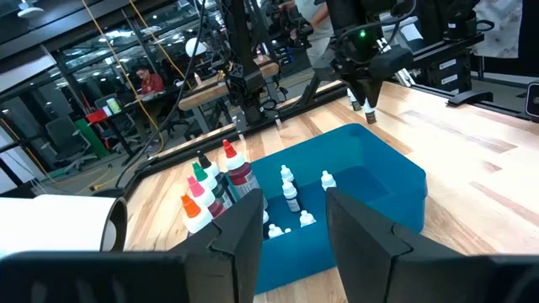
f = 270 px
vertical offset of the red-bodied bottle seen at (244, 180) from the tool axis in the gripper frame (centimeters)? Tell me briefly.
Move 11.2 centimetres down.

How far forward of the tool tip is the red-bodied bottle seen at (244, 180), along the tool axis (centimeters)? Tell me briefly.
Still 25.5 centimetres.

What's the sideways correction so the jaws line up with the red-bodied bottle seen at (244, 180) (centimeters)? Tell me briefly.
4.9 centimetres left, more or less.

